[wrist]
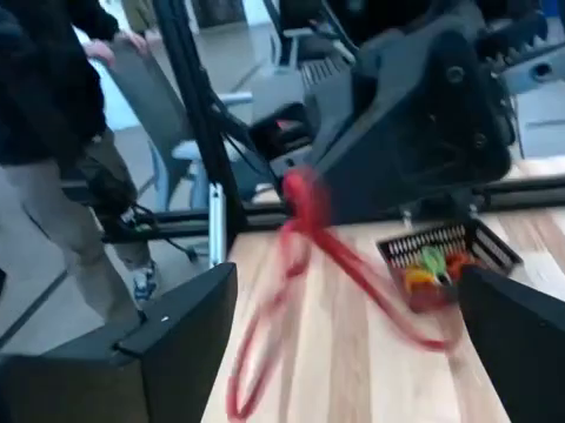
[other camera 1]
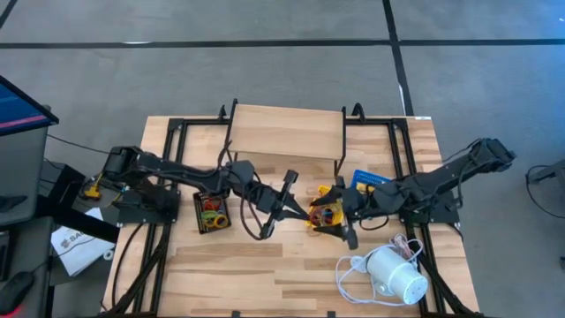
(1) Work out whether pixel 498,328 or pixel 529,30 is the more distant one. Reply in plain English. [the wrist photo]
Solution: Looks like pixel 529,30.
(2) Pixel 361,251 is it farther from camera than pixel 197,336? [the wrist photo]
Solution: yes
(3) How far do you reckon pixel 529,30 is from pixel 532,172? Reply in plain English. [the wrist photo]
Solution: I'd say 69.3 centimeters.
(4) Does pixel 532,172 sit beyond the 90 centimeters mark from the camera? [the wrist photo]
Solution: no
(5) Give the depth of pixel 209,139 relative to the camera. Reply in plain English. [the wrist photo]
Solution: 62.6 centimeters.
